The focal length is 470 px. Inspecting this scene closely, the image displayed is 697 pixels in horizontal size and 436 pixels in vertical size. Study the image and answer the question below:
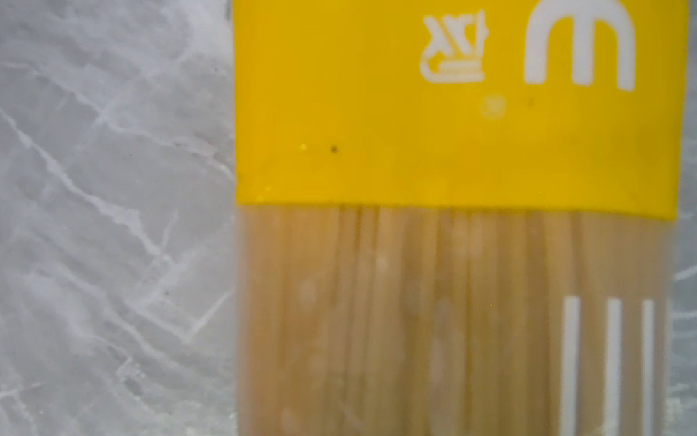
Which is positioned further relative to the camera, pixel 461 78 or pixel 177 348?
pixel 177 348

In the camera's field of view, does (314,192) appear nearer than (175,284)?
Yes

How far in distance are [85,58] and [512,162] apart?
100 mm

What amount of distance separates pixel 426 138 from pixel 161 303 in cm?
7.4

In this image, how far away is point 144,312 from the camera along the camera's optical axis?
113 millimetres

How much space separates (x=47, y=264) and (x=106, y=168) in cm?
2.4

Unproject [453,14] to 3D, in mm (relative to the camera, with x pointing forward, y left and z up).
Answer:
(67, -15, 26)

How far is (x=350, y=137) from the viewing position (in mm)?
72

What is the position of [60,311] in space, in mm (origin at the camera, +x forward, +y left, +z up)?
(119, 62, -20)

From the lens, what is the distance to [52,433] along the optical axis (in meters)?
0.118

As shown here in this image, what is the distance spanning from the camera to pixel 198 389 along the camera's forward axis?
0.109 metres

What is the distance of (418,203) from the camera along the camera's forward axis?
0.067 m

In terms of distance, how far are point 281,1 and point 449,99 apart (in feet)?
0.101

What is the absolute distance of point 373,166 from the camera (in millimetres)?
70

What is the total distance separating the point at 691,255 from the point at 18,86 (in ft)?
0.490

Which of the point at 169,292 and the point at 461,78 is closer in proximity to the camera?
the point at 461,78

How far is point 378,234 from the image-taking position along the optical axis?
0.226ft

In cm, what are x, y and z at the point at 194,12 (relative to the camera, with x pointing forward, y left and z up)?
(11.4, 3.1, 4.1)

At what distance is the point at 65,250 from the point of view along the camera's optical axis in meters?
0.119

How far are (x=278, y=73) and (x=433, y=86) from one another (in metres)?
0.025

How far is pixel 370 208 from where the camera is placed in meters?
0.070
